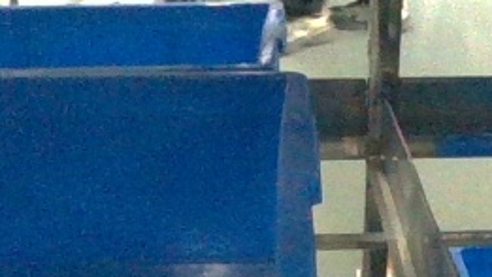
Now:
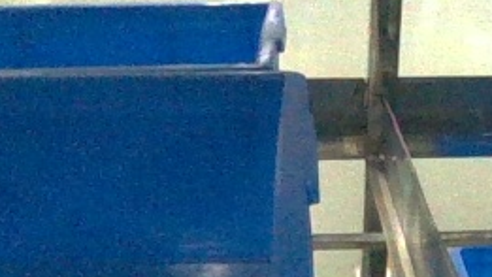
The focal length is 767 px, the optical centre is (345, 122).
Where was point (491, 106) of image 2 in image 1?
[491, 106]
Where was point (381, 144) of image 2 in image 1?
[382, 144]
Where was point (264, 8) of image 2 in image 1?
[265, 8]
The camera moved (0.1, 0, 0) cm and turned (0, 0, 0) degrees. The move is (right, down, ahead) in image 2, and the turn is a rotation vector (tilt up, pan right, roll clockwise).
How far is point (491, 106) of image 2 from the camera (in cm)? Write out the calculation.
In image 1: (491, 106)
Lens distortion: small
Corrected for the turn = (491, 106) rotated by (0, 0, 0) degrees = (491, 106)
Shift in x = 491 - 491 = 0 px, too small to triangulate
Estimated depth ≈ 101.4 cm
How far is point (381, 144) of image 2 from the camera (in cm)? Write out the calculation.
In image 1: (382, 144)
Lens distortion: small
Corrected for the turn = (382, 144) rotated by (0, 0, 0) degrees = (382, 144)
Shift in x = 382 - 381 = 1 px, too small to triangulate
Estimated depth ≈ 96.8 cm
